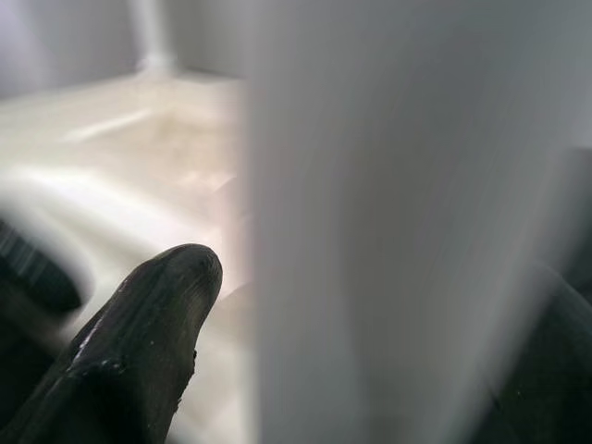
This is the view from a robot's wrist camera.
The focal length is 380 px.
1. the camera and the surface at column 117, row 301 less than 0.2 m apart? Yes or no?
Yes
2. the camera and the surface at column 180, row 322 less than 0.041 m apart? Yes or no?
No
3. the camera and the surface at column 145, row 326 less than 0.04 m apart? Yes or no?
No
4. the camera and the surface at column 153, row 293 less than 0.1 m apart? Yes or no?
Yes
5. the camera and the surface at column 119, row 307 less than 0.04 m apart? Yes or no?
No
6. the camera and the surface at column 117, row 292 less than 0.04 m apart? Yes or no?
No
